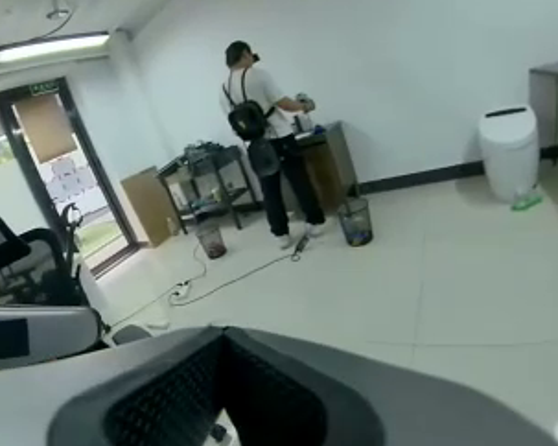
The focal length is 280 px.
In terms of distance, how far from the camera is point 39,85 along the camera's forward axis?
2.408 meters

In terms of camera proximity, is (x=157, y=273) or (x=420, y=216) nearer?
(x=420, y=216)

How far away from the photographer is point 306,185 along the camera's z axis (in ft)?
6.816

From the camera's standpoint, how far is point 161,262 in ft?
9.157

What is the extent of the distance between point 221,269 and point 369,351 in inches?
55.24

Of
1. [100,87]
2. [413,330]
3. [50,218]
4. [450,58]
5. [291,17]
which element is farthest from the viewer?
[100,87]

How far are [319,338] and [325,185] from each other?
128.5 cm

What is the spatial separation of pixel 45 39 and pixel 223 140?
2148 mm

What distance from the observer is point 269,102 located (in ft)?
5.918

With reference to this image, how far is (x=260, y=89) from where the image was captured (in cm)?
175.7

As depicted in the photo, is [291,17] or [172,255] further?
[172,255]

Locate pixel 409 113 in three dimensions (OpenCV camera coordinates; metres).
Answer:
(1.105, -0.873, 2.163)

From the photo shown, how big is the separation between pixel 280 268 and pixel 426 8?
222.9cm

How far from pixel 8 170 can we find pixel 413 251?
3898 millimetres

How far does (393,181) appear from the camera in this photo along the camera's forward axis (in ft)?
8.176

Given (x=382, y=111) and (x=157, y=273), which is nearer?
(x=382, y=111)

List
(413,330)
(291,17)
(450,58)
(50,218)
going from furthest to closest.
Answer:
(50,218) → (291,17) → (450,58) → (413,330)

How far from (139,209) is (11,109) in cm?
203.3

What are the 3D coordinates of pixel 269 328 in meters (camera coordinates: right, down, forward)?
(-0.039, 0.588, 1.519)

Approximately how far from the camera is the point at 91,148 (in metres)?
2.997

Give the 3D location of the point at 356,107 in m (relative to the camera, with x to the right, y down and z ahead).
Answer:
(0.699, -0.984, 2.321)

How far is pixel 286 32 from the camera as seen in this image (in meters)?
2.193

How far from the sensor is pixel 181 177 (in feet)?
10.024
